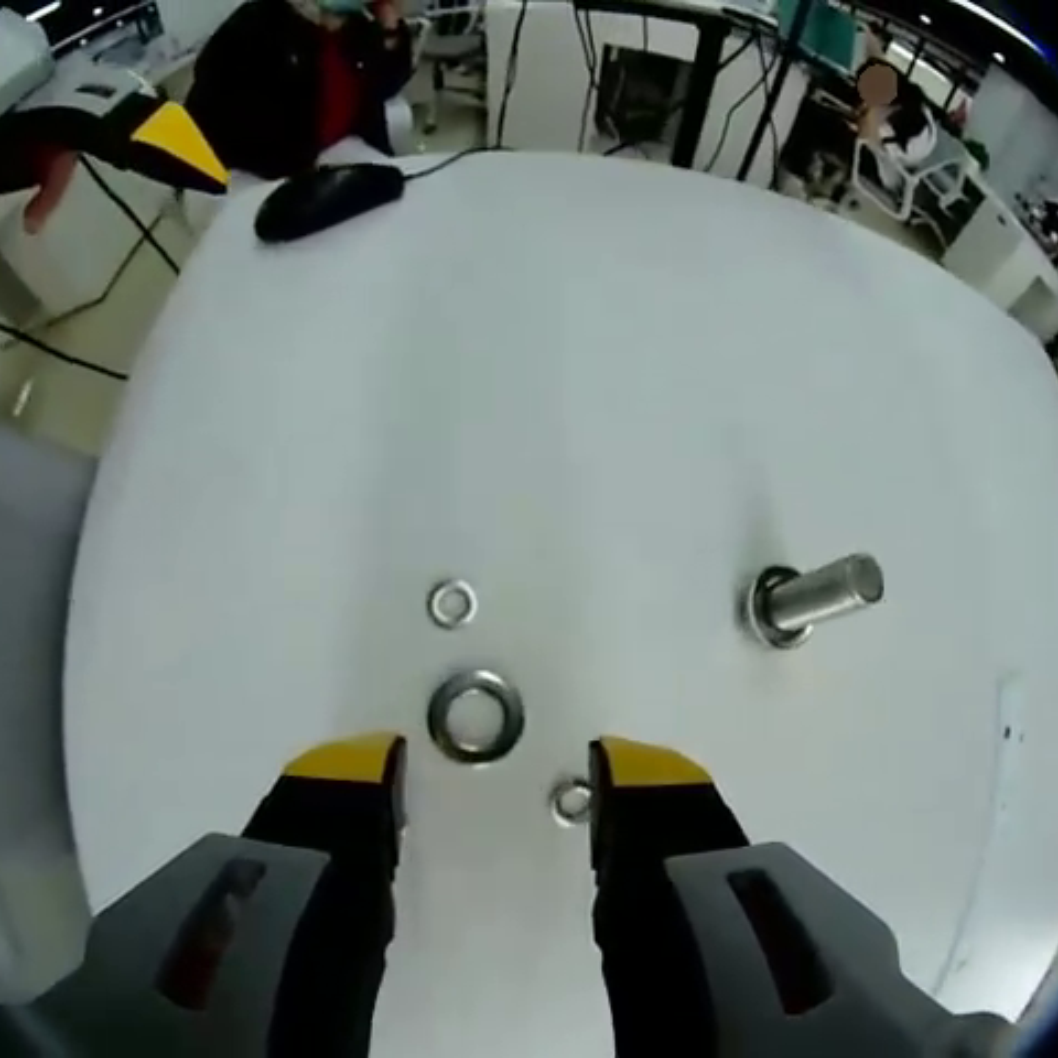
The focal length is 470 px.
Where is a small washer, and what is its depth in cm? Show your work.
Pixel: (468, 682)
Edges: (428, 717), (523, 717)
Span in pixels = 523 - 428 = 95 px
Real span: about 3.5 cm
Distance = focal length * real span / span in pixels = 470 * 3.5 / 95 = 17.3 cm
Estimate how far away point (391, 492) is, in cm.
19.3
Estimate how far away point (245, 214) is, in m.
0.273
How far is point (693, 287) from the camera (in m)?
0.229
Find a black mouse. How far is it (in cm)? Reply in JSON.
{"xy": [316, 199], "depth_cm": 23.4}
